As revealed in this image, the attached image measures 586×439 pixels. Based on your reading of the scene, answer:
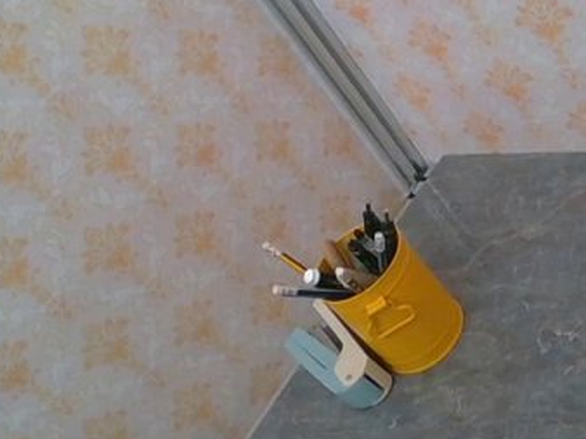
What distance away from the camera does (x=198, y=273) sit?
0.759m

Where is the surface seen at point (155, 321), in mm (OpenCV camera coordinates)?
(-142, 108, 734)

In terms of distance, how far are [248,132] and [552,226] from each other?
0.350 metres

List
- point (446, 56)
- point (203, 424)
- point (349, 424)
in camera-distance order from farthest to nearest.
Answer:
point (203, 424)
point (446, 56)
point (349, 424)

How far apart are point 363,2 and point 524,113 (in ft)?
0.682

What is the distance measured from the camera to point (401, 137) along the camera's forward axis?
0.873 m

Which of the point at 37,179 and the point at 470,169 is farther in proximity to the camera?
the point at 470,169

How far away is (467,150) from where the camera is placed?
0.812m

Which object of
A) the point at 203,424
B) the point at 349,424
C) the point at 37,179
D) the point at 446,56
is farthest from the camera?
the point at 203,424

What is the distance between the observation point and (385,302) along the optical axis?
1.834ft

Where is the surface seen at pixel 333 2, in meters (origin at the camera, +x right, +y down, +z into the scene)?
(0.047, -0.238, 0.768)

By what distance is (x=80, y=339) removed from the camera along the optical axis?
2.275 feet

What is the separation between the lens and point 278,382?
818mm

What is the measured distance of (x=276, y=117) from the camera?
0.804m

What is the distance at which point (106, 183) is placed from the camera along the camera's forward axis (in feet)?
2.305

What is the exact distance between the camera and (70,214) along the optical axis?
0.684 metres

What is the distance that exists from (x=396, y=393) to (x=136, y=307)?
0.930 feet

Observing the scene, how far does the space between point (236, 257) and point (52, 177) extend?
0.682 ft

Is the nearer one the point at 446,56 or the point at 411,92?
the point at 446,56

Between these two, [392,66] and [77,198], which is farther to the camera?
[392,66]

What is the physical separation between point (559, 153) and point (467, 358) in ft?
0.858

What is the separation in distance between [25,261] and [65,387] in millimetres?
129

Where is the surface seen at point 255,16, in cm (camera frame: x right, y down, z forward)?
(-3.8, -22.4, 78.5)
